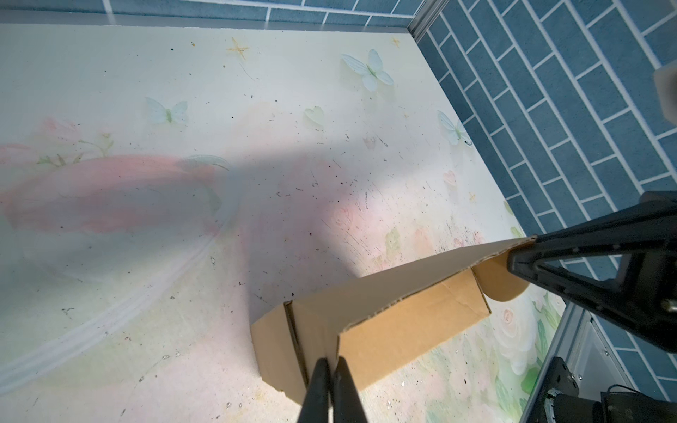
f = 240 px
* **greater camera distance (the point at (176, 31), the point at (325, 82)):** the point at (325, 82)
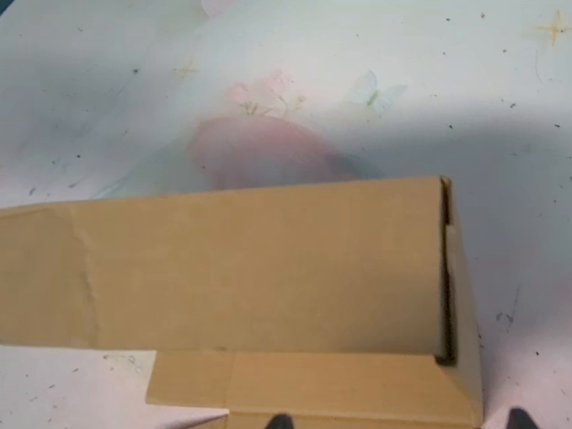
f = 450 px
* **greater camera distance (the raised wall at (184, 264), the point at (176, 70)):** the point at (176, 70)
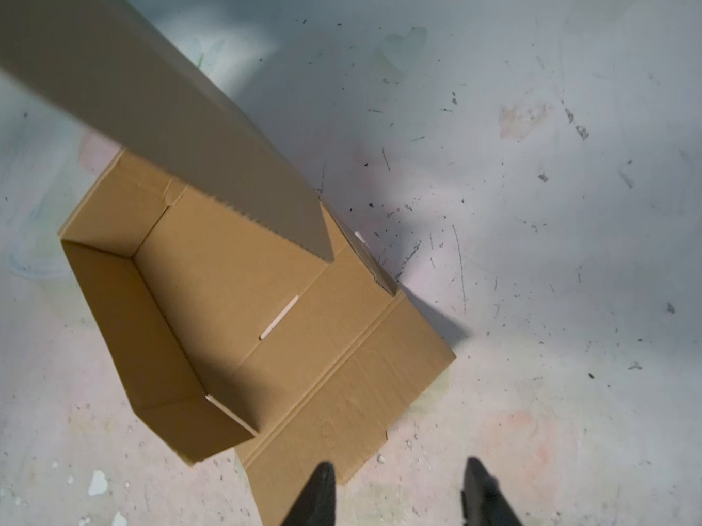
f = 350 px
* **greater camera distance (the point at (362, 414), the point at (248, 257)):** the point at (248, 257)
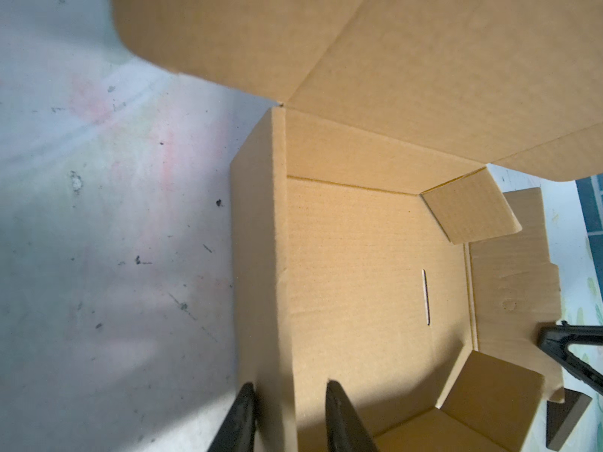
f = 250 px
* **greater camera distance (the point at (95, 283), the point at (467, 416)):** the point at (467, 416)
